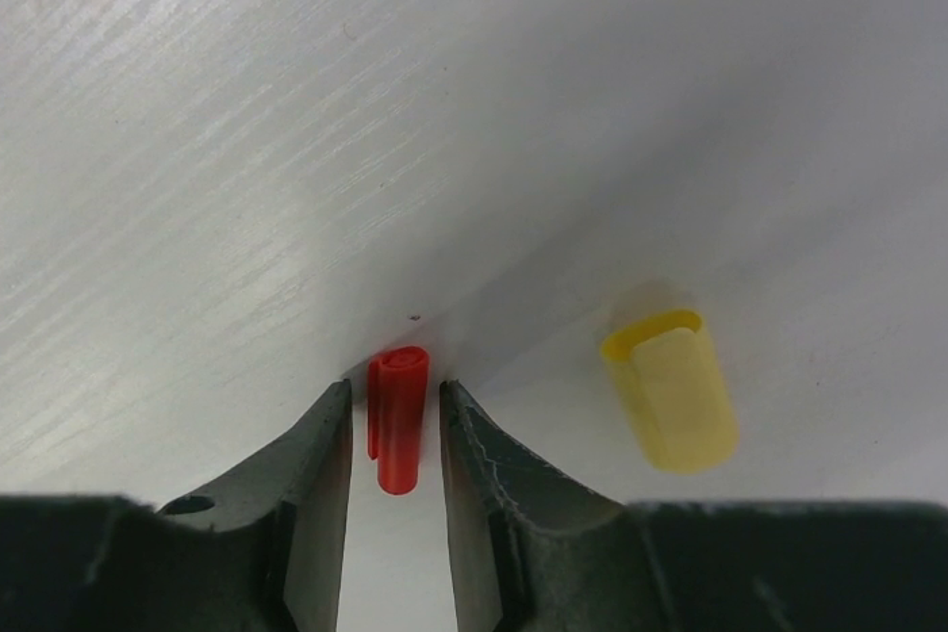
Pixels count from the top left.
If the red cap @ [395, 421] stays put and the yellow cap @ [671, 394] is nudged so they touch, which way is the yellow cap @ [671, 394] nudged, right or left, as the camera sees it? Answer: left
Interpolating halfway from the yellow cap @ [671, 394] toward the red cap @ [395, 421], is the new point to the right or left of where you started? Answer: left
